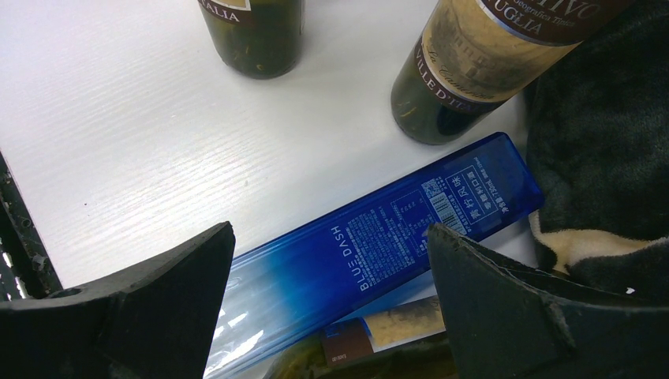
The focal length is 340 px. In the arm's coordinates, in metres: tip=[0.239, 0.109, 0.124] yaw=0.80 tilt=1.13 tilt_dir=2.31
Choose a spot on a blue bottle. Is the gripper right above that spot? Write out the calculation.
Blue bottle: at (319, 272)
Where the gripper would land: (318, 241)
Offset right in the image ≈ 0.001 m
Offset up in the image ≈ -0.018 m
Image right, in the arm's axes = (cos(yaw), sin(yaw)) = (cos(0.80), sin(0.80)) = (0.697, 0.717)
Image up, in the arm's axes = (-sin(yaw), cos(yaw)) = (-0.717, 0.697)
Move = offset right * image right + offset up * image up = 0.001 * (0.697, 0.717) + (-0.018) * (-0.717, 0.697) = (0.014, -0.012) m
New position = tip + move = (0.239, 0.109) + (0.014, -0.012) = (0.253, 0.097) m
Distance to move = sqrt(0.014^2 + (-0.012)^2) = 0.018 m
Lined up (within 0.02 m)? 0.018 < 0.02, so yes
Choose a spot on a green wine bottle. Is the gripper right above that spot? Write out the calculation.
Green wine bottle: at (256, 27)
Where the gripper would land: (318, 241)
Offset right in the image ≈ -0.043 m
Offset up in the image ≈ 0.137 m
Image right, in the arm's axes = (cos(yaw), sin(yaw)) = (cos(0.80), sin(0.80)) = (0.697, 0.717)
Image up, in the arm's axes = (-sin(yaw), cos(yaw)) = (-0.717, 0.697)
Move = offset right * image right + offset up * image up = -0.043 * (0.697, 0.717) + 0.137 * (-0.717, 0.697) = (-0.128, 0.065) m
New position = tip + move = (0.239, 0.109) + (-0.128, 0.065) = (0.111, 0.174) m
Distance to move = sqrt((-0.128)^2 + 0.065^2) = 0.144 m
Lined up (within 0.02 m)? 0.144 >= 0.02, so no
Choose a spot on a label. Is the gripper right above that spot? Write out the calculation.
Label: at (358, 337)
Where the gripper would land: (318, 241)
Offset right in the image ≈ 0.025 m
Offset up in the image ≈ -0.056 m
Image right, in the arm's axes = (cos(yaw), sin(yaw)) = (cos(0.80), sin(0.80)) = (0.697, 0.717)
Image up, in the arm's axes = (-sin(yaw), cos(yaw)) = (-0.717, 0.697)
Move = offset right * image right + offset up * image up = 0.025 * (0.697, 0.717) + (-0.056) * (-0.717, 0.697) = (0.058, -0.021) m
New position = tip + move = (0.239, 0.109) + (0.058, -0.021) = (0.297, 0.088) m
Distance to move = sqrt(0.058^2 + (-0.021)^2) = 0.062 m
Lined up (within 0.02 m)? 0.062 >= 0.02, so no
